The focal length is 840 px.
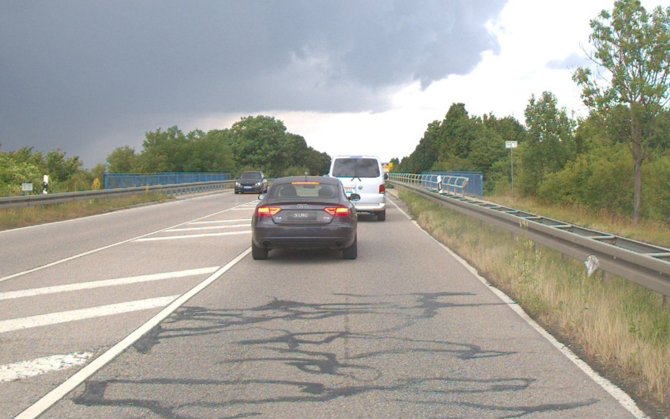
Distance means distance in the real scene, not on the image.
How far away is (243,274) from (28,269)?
11.2 ft

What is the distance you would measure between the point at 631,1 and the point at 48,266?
17680mm

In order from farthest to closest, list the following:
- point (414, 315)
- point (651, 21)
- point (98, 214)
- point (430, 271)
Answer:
point (98, 214) > point (651, 21) > point (430, 271) > point (414, 315)

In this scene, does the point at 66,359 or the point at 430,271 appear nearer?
the point at 66,359

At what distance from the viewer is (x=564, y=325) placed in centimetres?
812

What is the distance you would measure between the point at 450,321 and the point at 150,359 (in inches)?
124

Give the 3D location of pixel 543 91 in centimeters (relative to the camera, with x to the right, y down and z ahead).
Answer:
(942, -510, 3726)

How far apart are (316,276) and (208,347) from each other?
506 cm

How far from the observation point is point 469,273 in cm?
1262

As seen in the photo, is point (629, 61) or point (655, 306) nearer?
point (655, 306)

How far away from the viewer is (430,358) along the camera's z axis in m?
7.09

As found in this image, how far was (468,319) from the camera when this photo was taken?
8.75 metres

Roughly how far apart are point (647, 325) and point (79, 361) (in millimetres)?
4729

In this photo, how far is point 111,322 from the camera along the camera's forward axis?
8.75m

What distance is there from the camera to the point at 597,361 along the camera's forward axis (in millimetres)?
6806

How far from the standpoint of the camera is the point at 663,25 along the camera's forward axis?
21.8 m

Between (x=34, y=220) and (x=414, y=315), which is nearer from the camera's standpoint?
(x=414, y=315)

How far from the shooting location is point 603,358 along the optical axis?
266 inches

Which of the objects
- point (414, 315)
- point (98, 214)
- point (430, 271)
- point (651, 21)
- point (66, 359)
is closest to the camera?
point (66, 359)

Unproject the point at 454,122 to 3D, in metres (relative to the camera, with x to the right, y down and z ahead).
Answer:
(11.16, -7.73, 77.62)

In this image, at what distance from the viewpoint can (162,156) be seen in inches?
2691

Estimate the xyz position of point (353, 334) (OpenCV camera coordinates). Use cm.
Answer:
(18, 113, 799)

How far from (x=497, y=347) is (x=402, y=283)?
4119mm
